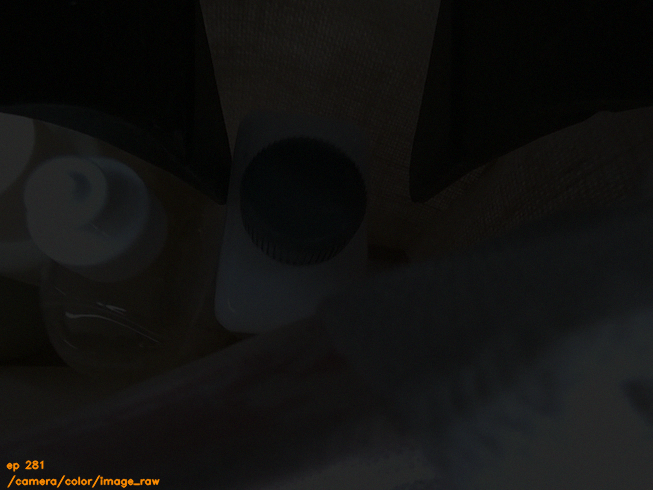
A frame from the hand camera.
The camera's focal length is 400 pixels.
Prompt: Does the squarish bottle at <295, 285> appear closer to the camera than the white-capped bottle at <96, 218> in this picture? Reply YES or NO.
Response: NO

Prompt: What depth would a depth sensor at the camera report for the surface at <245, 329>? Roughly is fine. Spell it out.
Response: four inches

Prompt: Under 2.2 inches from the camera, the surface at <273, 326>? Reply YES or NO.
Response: NO

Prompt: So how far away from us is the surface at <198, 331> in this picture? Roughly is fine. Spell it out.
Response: five inches

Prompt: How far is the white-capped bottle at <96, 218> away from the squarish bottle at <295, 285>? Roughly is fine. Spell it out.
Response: two inches

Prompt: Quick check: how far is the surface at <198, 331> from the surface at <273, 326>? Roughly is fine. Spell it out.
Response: one inch

